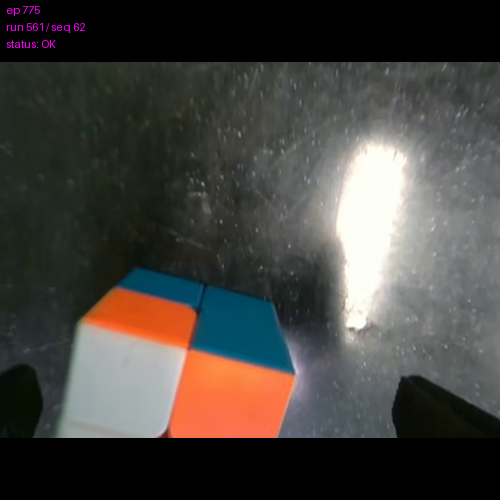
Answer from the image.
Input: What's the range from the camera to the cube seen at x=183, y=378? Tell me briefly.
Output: It's roughly 8.1 cm from the lens.
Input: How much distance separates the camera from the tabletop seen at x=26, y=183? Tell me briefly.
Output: 12.9 cm from the camera.
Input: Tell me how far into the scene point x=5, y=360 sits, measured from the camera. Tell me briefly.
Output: Roughly 13.8 cm.
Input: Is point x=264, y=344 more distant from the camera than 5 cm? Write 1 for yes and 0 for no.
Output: 1
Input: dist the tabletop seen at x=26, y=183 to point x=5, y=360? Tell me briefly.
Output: Best guess: 6.8 cm.
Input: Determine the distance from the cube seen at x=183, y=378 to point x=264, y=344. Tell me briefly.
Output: 2.4 cm
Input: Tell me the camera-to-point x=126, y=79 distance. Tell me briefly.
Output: 12.5 cm, roughly.
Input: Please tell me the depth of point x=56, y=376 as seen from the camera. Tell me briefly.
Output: Point x=56, y=376 sits about 14.0 cm away.
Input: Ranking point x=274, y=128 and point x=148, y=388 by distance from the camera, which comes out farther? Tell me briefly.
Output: Probably point x=274, y=128.
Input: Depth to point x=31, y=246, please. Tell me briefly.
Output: Somewhere near 13.2 cm.
